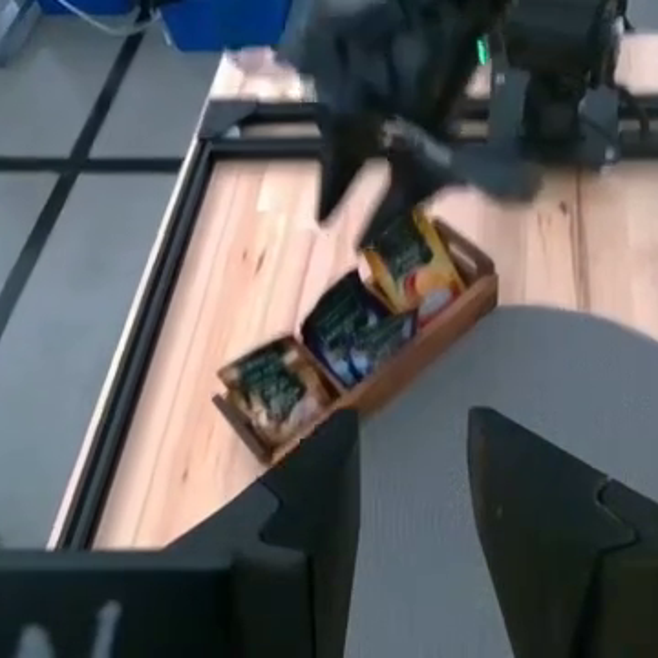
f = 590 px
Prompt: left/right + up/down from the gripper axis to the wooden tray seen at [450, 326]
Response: Right: 6.1 centimetres; down: 10.6 centimetres.

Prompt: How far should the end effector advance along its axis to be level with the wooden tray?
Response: 36.8 centimetres.

